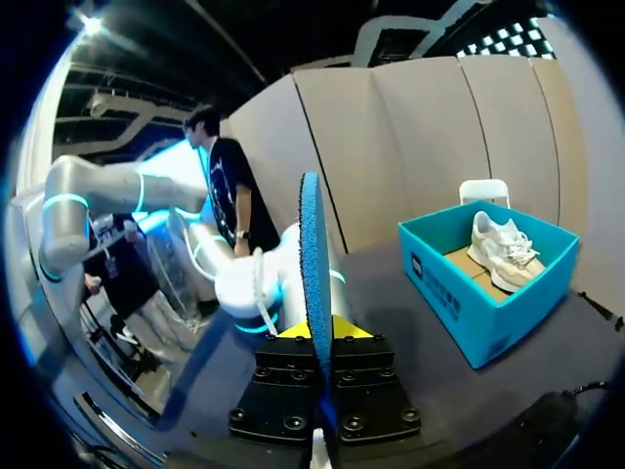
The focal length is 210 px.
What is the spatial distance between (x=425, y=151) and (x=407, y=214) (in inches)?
22.52

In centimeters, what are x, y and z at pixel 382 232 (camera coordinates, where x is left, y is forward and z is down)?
(-47.3, 167.4, -7.0)

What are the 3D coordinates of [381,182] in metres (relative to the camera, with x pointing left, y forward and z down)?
(-0.440, 1.541, -0.460)

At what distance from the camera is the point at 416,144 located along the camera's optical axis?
142.7 centimetres

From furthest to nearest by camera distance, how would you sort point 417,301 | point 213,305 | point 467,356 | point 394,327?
1. point 213,305
2. point 417,301
3. point 394,327
4. point 467,356

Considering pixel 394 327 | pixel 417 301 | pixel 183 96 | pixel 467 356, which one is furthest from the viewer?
pixel 183 96

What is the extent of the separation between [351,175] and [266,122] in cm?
80.6

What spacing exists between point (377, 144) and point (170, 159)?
6.087 ft

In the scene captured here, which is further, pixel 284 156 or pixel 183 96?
pixel 183 96

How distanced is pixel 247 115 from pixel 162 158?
36.44 inches

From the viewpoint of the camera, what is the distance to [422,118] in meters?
1.317

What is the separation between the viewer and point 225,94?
11.281ft

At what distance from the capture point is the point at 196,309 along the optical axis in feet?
6.666

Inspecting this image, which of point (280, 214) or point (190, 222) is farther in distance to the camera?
point (280, 214)

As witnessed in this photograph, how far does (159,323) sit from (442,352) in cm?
151.1

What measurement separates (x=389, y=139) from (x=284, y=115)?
0.832 m

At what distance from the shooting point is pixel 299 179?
149.0 cm

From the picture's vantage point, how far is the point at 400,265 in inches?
23.20

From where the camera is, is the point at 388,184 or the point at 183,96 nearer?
the point at 388,184

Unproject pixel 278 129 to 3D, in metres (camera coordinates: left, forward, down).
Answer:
(0.357, 1.376, -0.845)

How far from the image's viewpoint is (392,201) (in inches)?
63.70

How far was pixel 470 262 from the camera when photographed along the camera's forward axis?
0.461 metres

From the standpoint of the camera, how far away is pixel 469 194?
132.4 cm
